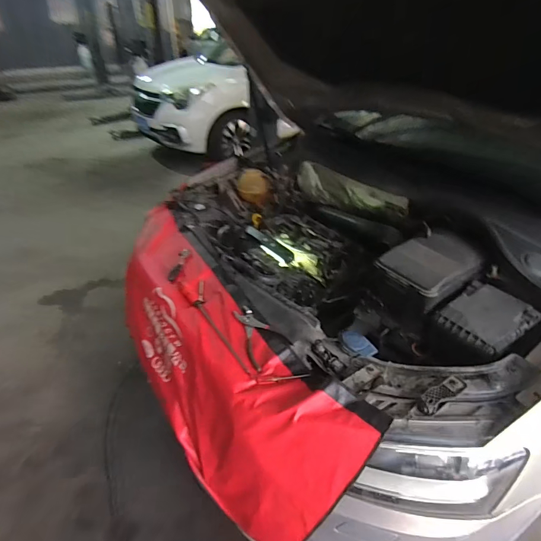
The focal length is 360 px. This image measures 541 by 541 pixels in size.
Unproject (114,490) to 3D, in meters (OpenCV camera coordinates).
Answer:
(-0.649, 0.915, 1.493)

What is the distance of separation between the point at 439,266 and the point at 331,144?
1165 millimetres

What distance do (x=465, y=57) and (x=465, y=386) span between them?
45.19 inches

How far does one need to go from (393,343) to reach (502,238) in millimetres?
435

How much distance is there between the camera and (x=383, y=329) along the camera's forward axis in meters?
1.093

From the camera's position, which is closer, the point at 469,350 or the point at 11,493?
the point at 469,350

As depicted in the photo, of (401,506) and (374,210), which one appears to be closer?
(401,506)

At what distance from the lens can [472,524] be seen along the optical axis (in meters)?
0.732

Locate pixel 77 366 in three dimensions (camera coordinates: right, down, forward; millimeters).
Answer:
(-1106, 549, 2053)

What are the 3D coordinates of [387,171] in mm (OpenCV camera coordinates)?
(581, -495, 1786)

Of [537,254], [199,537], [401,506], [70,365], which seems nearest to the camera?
[401,506]

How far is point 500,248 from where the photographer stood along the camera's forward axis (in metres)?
1.037

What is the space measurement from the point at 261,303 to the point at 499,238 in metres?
0.716

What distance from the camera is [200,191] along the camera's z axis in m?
1.781

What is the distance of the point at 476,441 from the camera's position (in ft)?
2.273

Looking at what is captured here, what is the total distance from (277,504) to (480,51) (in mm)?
1499

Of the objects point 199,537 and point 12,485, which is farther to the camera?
point 12,485

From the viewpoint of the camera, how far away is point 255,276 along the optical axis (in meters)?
1.160

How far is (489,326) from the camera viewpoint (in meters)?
0.896

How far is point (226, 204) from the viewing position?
1.861 m

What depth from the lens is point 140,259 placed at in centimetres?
128.4

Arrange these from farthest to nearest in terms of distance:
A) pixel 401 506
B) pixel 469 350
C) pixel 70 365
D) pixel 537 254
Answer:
pixel 70 365, pixel 537 254, pixel 469 350, pixel 401 506

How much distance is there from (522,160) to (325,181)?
74.3 cm
